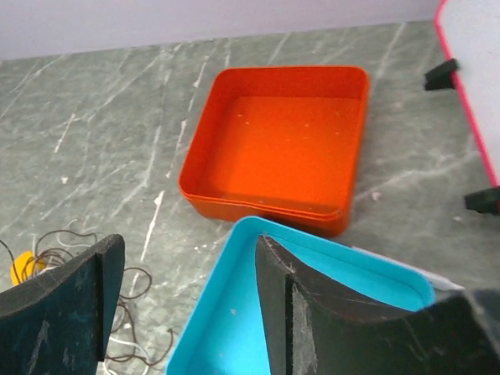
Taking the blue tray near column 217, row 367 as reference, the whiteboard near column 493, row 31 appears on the right side in the photo.
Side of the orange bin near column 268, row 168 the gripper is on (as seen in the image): left
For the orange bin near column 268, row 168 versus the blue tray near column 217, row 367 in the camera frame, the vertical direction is up.
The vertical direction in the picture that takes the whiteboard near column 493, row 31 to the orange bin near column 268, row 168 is down.
